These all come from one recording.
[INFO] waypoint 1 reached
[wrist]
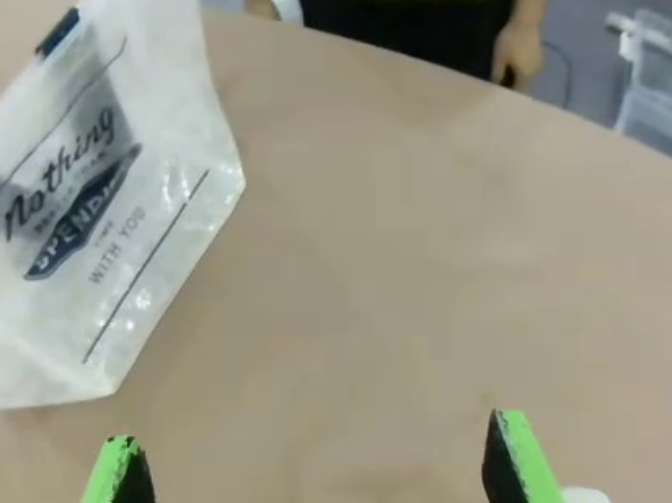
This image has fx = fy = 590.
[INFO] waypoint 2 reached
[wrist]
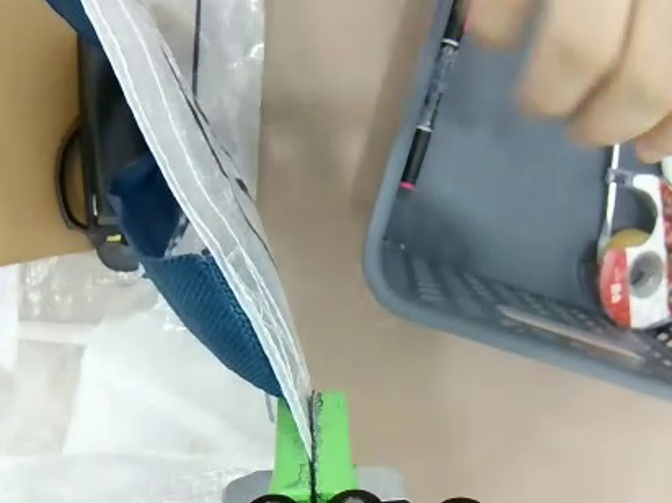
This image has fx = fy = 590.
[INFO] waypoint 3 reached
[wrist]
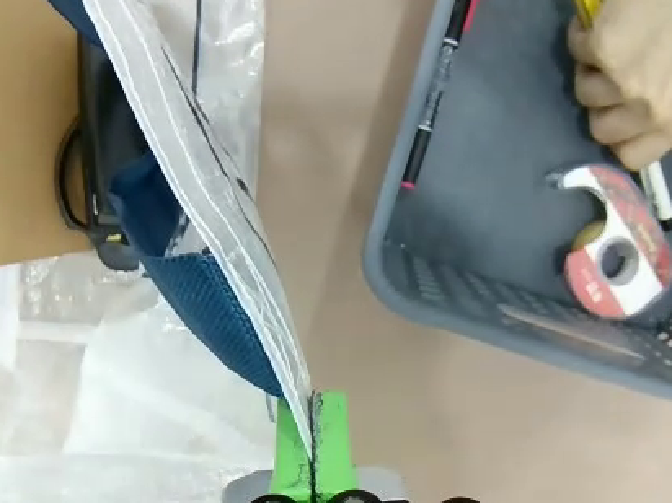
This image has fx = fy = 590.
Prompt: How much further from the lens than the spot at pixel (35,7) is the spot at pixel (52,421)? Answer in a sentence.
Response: It's 10.3 cm deeper.

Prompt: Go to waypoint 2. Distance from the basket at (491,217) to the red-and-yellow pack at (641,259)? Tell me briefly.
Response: Around 10.5 cm.

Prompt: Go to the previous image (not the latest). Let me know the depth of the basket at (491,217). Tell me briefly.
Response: Roughly 34.0 cm from the viewpoint.

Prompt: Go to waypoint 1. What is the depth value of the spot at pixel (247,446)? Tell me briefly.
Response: About 47.0 cm from the camera.

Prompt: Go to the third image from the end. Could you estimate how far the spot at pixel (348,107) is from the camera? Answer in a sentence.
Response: Its depth is about 60.8 cm.

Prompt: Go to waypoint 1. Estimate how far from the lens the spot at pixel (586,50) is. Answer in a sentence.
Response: I'd say 179.3 cm.

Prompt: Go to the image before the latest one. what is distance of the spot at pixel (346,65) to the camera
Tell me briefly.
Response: Roughly 33.2 cm from the viewpoint.

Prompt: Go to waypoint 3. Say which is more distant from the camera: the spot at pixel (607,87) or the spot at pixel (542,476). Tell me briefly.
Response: Looks like the spot at pixel (542,476).

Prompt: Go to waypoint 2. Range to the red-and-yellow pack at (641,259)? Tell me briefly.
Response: About 34.2 cm.

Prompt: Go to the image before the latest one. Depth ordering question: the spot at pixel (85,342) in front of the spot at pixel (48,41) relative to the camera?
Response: No

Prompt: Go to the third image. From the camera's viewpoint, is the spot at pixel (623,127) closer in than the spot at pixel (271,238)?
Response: Yes

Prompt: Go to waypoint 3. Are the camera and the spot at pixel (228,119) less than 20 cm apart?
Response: No

